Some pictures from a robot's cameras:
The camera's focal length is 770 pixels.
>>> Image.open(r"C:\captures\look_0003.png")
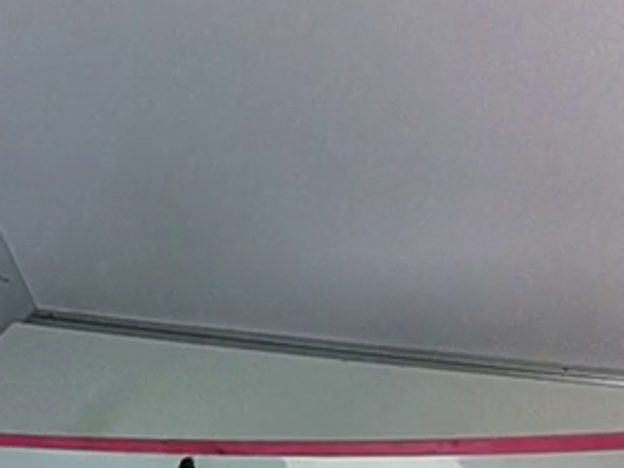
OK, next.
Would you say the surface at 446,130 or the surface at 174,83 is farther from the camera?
I think the surface at 174,83.
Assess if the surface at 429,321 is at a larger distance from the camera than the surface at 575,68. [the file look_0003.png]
Yes.
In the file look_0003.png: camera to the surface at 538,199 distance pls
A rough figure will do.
Estimated at 24in.
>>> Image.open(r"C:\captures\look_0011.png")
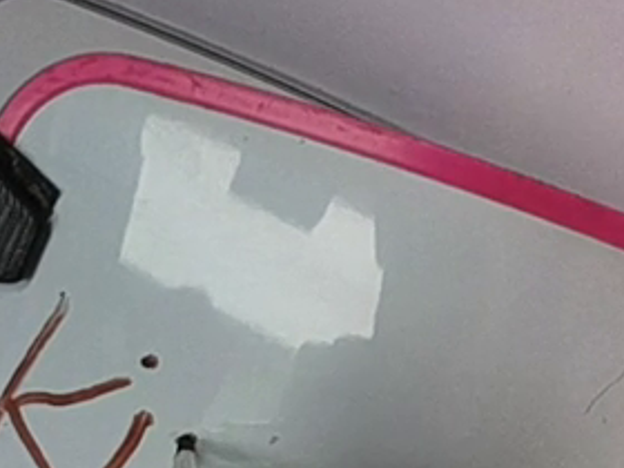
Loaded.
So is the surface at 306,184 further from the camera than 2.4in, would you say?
Yes.
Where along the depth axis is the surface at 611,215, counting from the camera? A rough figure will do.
I'd estimate 5in.
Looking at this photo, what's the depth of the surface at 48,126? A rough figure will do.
5in or so.
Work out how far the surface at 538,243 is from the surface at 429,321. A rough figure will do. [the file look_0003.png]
Close to 6in.
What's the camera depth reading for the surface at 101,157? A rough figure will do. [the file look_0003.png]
Depth: 32in.
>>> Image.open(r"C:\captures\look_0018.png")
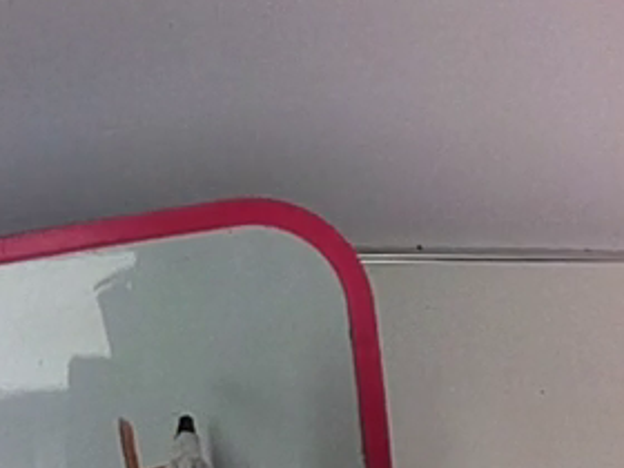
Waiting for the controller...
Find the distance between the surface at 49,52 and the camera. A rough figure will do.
Somewhere near 20in.
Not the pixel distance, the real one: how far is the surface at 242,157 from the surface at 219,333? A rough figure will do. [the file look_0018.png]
I'd say 16in.
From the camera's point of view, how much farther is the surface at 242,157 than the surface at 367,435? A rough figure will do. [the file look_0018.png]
My estimate is 15in.
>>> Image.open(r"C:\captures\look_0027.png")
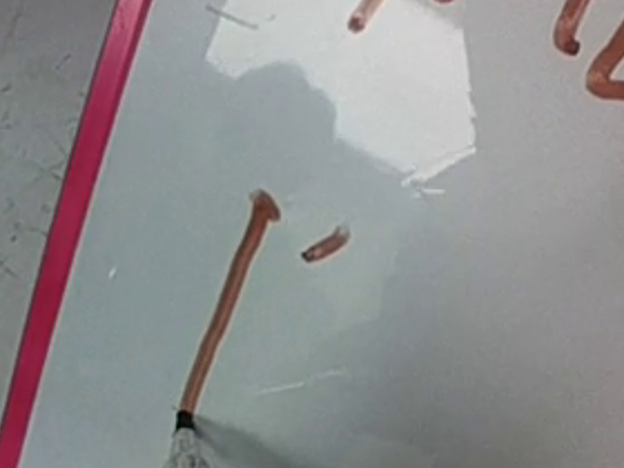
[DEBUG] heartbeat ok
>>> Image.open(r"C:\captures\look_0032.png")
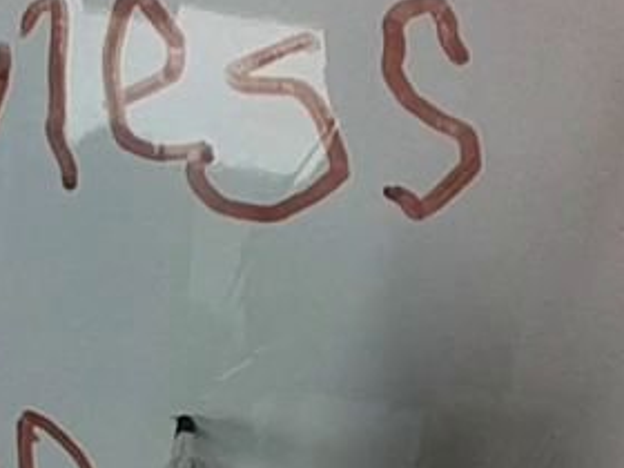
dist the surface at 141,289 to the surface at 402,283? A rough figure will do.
Around 2in.
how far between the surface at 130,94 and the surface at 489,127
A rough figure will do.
That's roughly 2in.
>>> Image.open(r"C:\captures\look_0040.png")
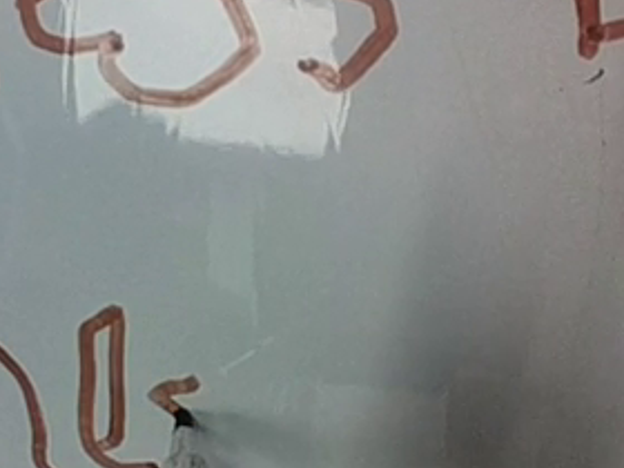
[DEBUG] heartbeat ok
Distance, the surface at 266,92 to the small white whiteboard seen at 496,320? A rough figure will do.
~2in
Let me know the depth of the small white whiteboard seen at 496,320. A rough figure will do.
The camera is 5in from the small white whiteboard seen at 496,320.
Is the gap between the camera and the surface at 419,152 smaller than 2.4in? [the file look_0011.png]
No.
